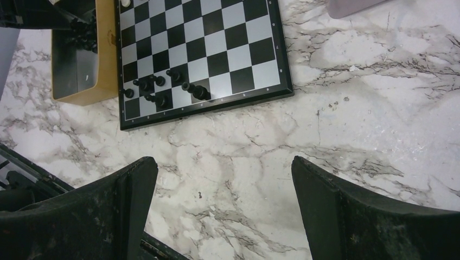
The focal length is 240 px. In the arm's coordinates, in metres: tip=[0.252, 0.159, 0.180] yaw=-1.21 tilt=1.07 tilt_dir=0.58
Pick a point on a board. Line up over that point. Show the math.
Board: pixel (213, 40)
Where the gripper would land: (277, 163)
Gap right in the picture ≈ -0.078 m
Gap up in the picture ≈ 0.175 m
Picture right, in the arm's axes = (cos(yaw), sin(yaw)) = (cos(-1.21), sin(-1.21)) = (0.353, -0.936)
Picture up, in the arm's axes = (-sin(yaw), cos(yaw)) = (0.936, 0.353)
Move = gap right · picture right + gap up · picture up = -0.078 · (0.353, -0.936) + 0.175 · (0.936, 0.353) = (0.136, 0.135) m
New position = tip + move = (0.252, 0.159) + (0.136, 0.135) = (0.388, 0.294) m
Length of the move = √(0.136² + 0.135²) = 0.192 m
Lined up before moving (within 0.02 m)? 0.192 ≥ 0.02, so no
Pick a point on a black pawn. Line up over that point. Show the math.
Black pawn: pixel (174, 75)
Where the gripper would land: (277, 163)
Gap right in the picture ≈ -0.141 m
Gap up in the picture ≈ 0.131 m
Picture right, in the arm's axes = (cos(yaw), sin(yaw)) = (cos(-1.21), sin(-1.21)) = (0.353, -0.936)
Picture up, in the arm's axes = (-sin(yaw), cos(yaw)) = (0.936, 0.353)
Move = gap right · picture right + gap up · picture up = -0.141 · (0.353, -0.936) + 0.131 · (0.936, 0.353) = (0.073, 0.178) m
New position = tip + move = (0.252, 0.159) + (0.073, 0.178) = (0.325, 0.337) m
Length of the move = √(0.073² + 0.178²) = 0.192 m
Lined up before moving (within 0.02 m)? 0.192 ≥ 0.02, so no
